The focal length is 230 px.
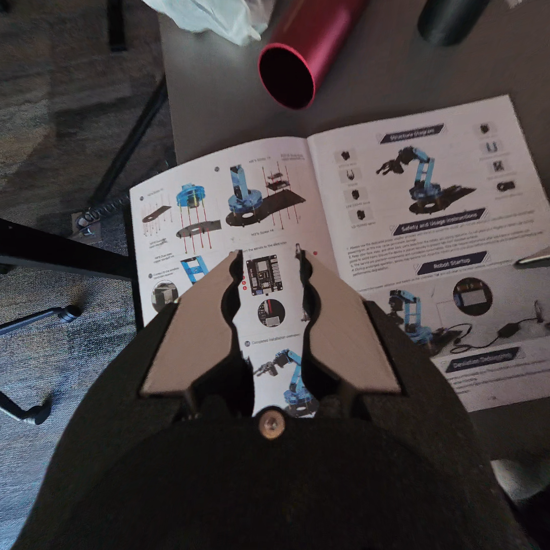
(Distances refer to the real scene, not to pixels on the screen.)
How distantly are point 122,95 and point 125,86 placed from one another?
0.159 ft

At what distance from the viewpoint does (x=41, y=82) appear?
1.111m

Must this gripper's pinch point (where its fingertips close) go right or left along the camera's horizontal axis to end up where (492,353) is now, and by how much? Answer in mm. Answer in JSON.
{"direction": "right", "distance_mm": 194}

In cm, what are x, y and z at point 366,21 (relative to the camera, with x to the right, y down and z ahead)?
(10.1, -28.1, 25.6)

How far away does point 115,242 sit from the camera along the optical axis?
0.973 metres

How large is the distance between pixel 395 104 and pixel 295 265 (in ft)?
0.663

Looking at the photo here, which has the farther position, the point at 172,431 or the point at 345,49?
the point at 345,49

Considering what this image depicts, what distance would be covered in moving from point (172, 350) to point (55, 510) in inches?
1.45

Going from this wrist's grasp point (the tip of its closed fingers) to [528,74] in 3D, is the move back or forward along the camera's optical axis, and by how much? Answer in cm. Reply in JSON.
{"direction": "forward", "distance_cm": 8.5}

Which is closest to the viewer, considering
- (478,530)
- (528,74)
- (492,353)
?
(478,530)

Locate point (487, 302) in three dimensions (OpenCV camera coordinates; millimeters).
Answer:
(194, 26, 211)

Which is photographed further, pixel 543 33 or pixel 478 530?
pixel 543 33

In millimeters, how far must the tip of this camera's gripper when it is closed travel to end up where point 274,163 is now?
121

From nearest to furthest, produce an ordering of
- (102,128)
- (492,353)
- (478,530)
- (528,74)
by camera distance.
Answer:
(478,530)
(492,353)
(528,74)
(102,128)

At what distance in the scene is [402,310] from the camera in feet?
0.697

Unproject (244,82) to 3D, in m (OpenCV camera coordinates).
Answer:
(-0.034, -0.211, 0.253)

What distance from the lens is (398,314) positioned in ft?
0.695

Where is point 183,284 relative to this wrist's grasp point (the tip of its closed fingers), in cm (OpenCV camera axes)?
(-9.1, 2.4, 7.7)

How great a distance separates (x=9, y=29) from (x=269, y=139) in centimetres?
194.9

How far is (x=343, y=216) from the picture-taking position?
225 millimetres

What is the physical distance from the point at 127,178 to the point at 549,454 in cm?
136.4

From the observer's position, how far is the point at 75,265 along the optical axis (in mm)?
624

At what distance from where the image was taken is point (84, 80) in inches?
43.31

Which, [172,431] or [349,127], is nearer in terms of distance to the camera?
[172,431]

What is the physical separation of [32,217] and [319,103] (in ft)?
4.532

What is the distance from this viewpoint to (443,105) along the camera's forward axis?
0.238m

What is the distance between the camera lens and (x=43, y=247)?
1.792 feet
